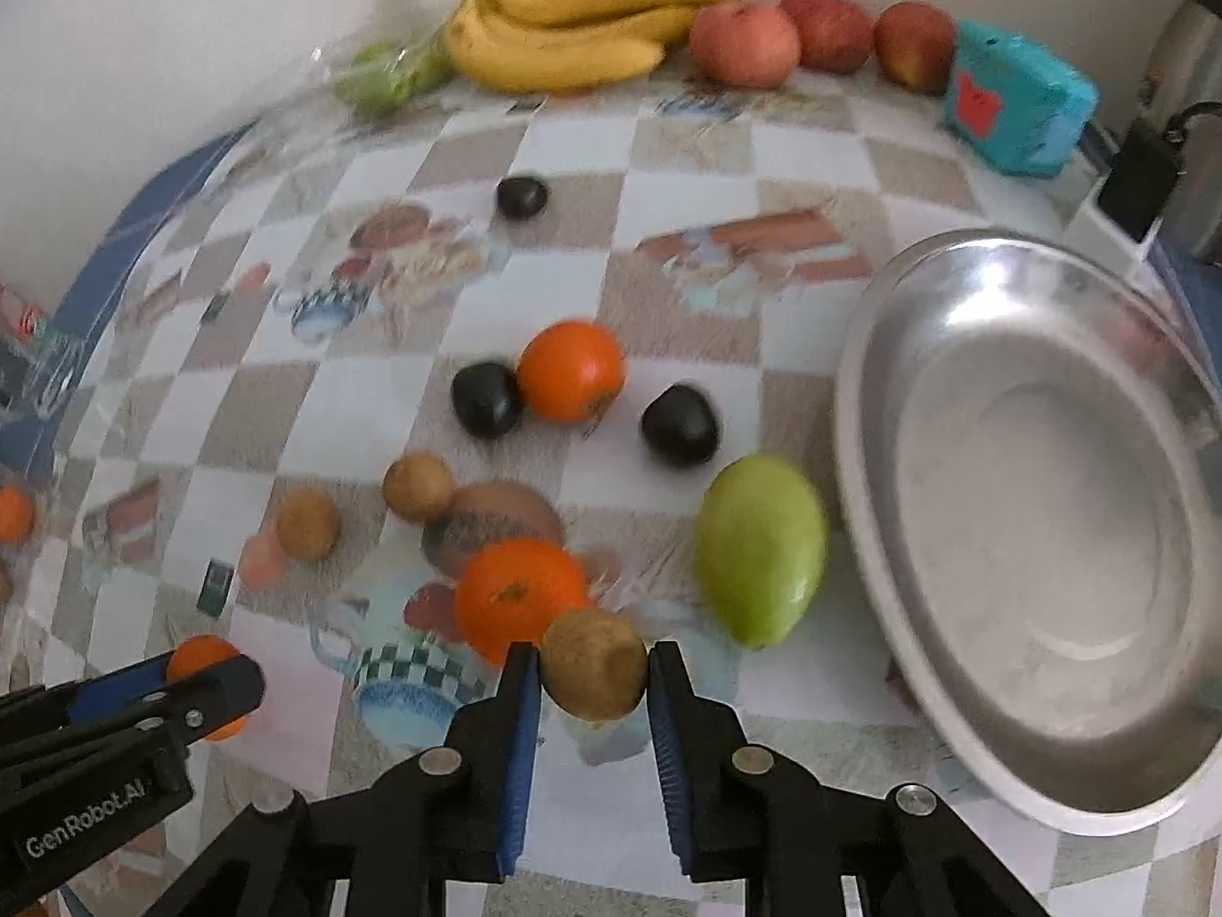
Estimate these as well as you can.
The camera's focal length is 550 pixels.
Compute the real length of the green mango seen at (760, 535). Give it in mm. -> 53 mm
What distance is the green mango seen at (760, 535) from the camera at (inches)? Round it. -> 5 in
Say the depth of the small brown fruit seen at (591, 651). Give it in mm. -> 115 mm
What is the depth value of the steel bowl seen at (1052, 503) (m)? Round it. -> 0.15 m
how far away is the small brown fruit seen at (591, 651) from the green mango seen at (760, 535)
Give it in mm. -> 54 mm
